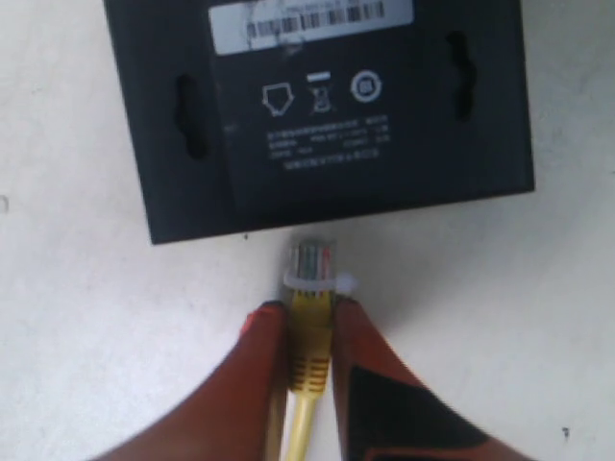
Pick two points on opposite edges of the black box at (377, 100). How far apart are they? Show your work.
Actual size ≈ 8.1 cm
Opposite edges: (128, 121), (526, 89)
Size in the image = √((526 − 128)² + (121 − 89)²) = 399 px
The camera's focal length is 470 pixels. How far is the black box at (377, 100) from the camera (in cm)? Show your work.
Depth = focal length × actual size / size in the image = 470 × 8.1 / 399 = 9.5 cm
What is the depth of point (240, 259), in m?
0.126
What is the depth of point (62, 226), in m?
0.126
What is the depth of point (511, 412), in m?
0.130
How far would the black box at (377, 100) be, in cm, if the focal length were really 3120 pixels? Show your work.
Depth = focal length × actual size / size in the image = 3120 × 8.1 / 399 = 63.3 cm
